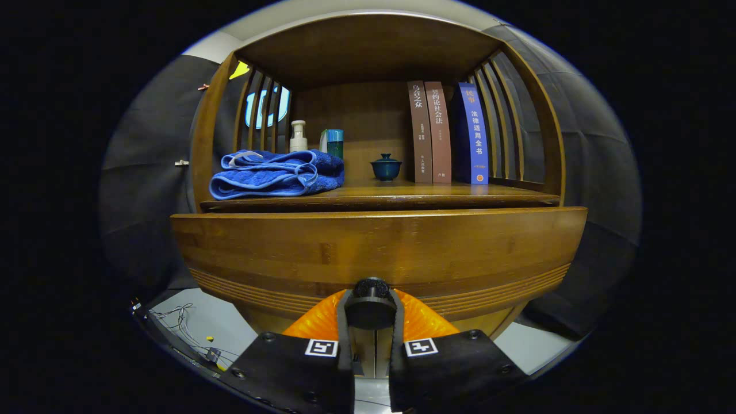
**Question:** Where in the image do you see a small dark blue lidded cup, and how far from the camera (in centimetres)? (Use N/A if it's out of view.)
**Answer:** x=386, y=167, 39.8 cm

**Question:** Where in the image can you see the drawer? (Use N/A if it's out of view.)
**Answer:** x=379, y=253

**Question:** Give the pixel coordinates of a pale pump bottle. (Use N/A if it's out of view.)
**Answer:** x=298, y=137

